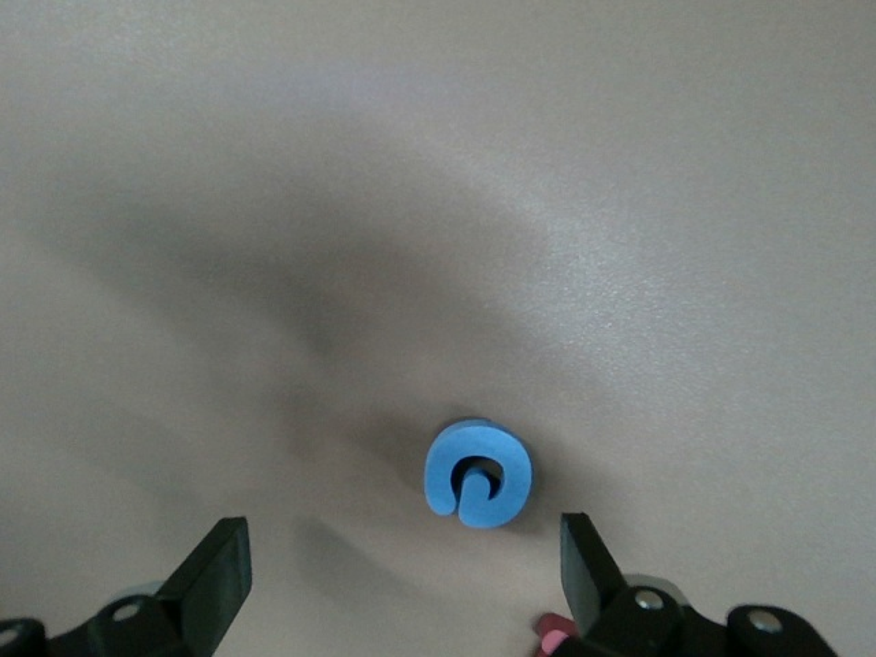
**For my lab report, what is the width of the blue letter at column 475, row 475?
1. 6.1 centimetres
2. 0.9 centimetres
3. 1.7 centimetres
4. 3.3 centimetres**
4.

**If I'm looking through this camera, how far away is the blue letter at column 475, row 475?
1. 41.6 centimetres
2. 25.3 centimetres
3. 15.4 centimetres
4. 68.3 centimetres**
3.

